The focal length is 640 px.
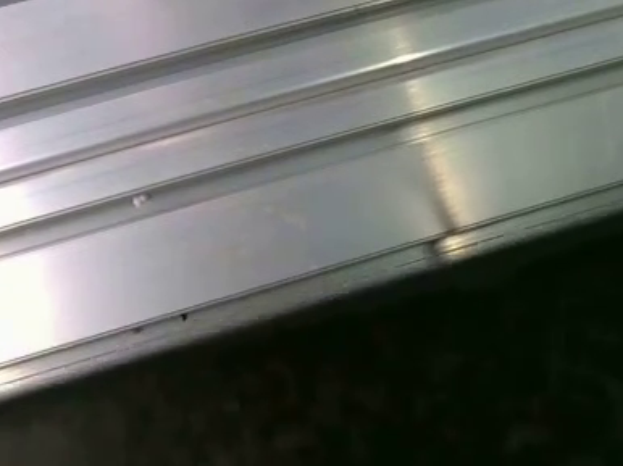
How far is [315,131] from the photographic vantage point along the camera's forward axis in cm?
20.7

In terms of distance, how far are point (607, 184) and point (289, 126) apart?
0.105 metres

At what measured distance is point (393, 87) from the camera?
21.1cm

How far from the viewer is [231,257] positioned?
0.198m

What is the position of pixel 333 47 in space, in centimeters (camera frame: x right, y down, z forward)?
(0.7, -6.0, 21.1)

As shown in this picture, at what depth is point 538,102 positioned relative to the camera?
21.6 centimetres

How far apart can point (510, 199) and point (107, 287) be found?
13.0cm

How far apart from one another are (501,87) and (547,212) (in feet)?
0.143

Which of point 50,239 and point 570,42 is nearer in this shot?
point 50,239

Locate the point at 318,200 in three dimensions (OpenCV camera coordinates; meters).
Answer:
(0.002, -0.010, 0.204)

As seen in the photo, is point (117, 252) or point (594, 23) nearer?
point (117, 252)

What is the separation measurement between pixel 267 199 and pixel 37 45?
87mm

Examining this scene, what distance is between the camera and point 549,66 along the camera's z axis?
21.6 cm

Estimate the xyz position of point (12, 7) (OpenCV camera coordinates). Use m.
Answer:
(-0.095, -0.072, 0.204)

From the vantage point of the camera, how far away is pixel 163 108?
203 mm

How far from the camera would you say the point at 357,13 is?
0.213 m

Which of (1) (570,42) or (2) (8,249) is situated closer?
(2) (8,249)

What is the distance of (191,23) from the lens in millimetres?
208

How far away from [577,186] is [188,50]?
13.3cm

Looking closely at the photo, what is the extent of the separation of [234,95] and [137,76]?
0.102 ft

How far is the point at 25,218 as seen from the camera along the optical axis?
0.195 meters
